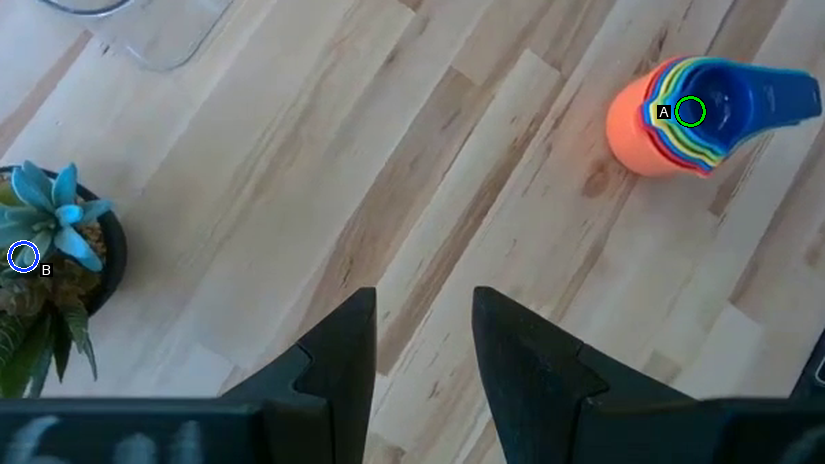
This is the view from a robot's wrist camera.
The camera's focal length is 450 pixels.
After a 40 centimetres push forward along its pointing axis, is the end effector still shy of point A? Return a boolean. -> False
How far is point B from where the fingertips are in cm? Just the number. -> 21.3
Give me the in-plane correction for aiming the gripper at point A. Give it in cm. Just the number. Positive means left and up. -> (-19.2, 3.0)
